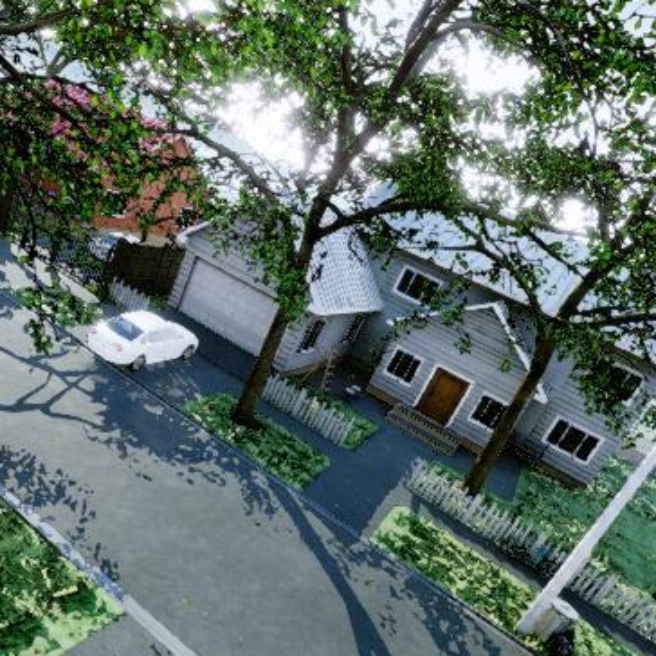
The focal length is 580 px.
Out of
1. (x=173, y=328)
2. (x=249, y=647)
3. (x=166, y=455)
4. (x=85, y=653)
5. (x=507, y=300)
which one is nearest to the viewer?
(x=85, y=653)

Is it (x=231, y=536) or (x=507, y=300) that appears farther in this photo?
(x=507, y=300)

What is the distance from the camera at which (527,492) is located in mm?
23114

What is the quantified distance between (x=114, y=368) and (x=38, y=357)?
2.44 meters

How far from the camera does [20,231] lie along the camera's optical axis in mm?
24807

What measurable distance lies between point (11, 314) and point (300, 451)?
34.7 ft

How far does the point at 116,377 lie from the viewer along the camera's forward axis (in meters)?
17.2

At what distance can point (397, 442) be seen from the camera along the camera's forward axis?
22193 millimetres

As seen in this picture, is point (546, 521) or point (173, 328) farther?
point (546, 521)

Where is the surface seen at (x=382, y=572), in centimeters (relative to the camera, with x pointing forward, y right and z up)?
(1391, 129, -600)

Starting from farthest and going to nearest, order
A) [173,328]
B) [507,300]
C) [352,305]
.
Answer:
[507,300] → [352,305] → [173,328]

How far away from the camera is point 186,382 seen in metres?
18.9

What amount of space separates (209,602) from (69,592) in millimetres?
2642

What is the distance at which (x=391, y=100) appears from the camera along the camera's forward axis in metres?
13.9

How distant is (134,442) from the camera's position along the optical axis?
1414 cm

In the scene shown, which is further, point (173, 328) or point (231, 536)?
point (173, 328)

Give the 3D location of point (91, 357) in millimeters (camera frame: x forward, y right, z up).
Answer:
(17678, -7684, -985)

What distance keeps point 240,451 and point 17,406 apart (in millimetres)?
6226

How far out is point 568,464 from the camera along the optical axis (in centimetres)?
2657

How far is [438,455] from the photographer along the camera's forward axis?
22.9 meters

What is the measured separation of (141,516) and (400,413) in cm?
1508

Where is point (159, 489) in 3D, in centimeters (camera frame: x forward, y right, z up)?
(1276, -396, -380)

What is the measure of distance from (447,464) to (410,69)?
553 inches
